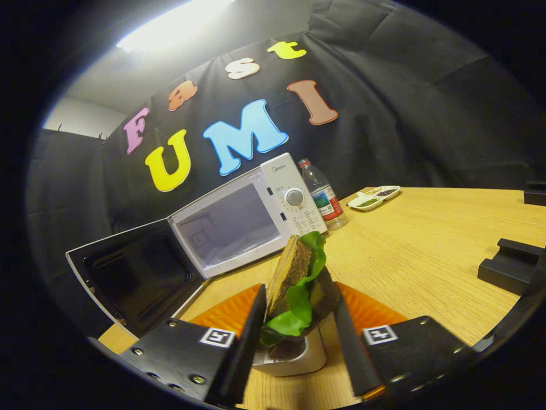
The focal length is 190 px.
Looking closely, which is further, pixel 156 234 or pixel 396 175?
pixel 396 175

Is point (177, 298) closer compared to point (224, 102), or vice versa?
point (177, 298)

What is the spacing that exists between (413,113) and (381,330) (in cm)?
88.7

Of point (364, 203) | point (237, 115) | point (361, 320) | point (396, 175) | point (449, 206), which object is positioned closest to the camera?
point (361, 320)

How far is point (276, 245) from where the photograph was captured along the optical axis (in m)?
0.478

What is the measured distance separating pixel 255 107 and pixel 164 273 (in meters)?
0.822

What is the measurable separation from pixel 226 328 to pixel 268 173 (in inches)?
15.17

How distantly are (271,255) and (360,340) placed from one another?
0.454 m

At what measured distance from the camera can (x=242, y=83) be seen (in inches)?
30.44

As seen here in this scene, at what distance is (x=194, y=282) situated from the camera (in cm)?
44.1

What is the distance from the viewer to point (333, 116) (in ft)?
2.400

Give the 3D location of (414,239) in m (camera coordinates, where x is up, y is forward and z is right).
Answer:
(-0.059, 0.218, 0.212)

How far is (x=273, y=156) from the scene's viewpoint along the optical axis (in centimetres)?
77.0

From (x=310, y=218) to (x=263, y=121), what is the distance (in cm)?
58.5

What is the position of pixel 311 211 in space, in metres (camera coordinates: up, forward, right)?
(-0.018, 0.433, 0.090)

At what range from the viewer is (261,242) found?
0.501m

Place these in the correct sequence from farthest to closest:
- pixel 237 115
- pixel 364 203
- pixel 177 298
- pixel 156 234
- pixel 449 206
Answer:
pixel 237 115 → pixel 364 203 → pixel 156 234 → pixel 177 298 → pixel 449 206

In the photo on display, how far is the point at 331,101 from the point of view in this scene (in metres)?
0.725

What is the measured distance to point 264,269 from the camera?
421 millimetres

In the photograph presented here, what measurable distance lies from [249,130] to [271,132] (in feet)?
0.328

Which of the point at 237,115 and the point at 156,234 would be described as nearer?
the point at 156,234

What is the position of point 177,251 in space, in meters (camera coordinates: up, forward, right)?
(-0.140, 0.452, -0.266)

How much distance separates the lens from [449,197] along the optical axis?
25.4cm
